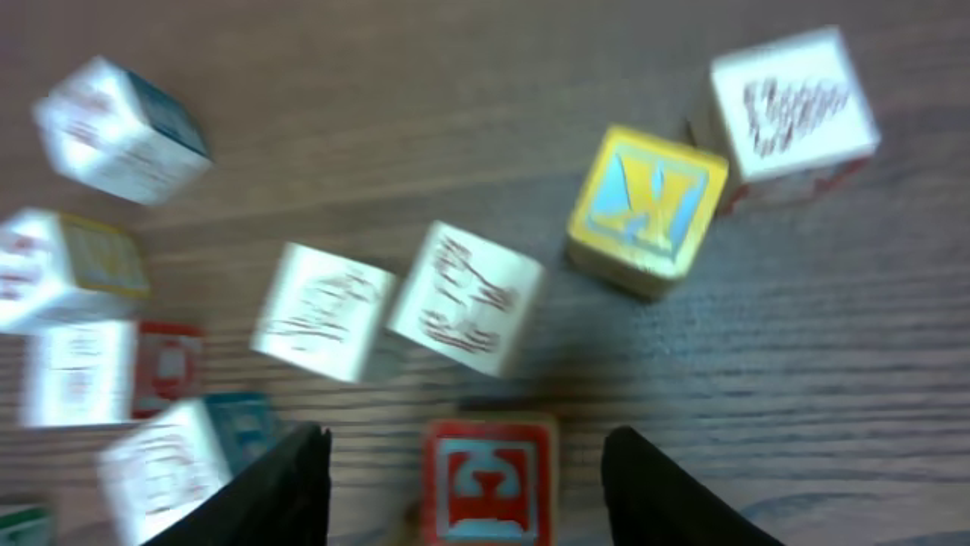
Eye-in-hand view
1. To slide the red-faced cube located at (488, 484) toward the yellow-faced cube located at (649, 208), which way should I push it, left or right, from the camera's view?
right
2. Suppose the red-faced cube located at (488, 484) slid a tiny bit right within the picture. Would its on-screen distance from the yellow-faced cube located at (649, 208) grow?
no
